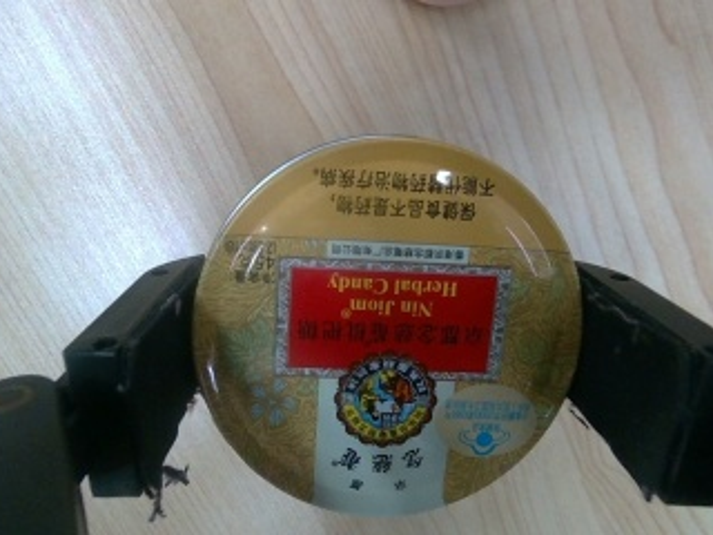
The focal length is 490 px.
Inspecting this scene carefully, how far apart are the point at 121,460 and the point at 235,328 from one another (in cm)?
2.5

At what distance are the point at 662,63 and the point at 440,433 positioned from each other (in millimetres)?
150

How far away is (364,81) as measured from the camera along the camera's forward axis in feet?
0.49

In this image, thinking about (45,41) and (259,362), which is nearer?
(259,362)

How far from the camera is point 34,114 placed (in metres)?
0.14

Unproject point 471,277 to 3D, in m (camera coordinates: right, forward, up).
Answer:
(0.019, 0.081, -0.002)

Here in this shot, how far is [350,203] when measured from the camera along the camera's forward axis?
0.08 meters

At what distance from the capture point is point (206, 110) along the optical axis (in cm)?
14.2

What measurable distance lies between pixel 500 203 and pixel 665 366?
3.4 cm

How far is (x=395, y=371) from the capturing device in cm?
8.2

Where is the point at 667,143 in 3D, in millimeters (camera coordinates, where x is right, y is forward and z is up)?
(104, 168, 42)

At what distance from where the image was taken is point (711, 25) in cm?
16.3

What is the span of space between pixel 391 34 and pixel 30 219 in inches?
4.82

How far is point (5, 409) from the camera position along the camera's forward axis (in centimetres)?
5.9

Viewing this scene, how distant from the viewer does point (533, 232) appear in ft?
0.27

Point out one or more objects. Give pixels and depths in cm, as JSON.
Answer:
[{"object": "round herbal candy tin", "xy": [388, 324], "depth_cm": 8.1}]

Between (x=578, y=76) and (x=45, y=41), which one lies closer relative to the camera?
(x=45, y=41)

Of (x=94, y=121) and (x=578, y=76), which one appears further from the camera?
(x=578, y=76)
